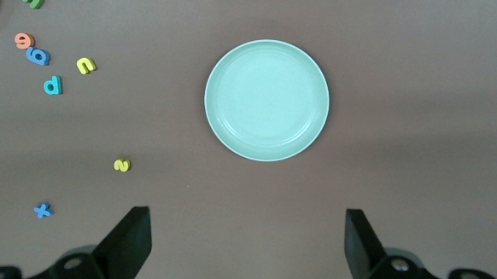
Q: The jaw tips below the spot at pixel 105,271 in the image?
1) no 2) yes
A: 1
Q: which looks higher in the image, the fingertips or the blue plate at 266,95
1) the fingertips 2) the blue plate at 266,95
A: 2
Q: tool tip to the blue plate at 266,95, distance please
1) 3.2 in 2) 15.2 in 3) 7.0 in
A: 2
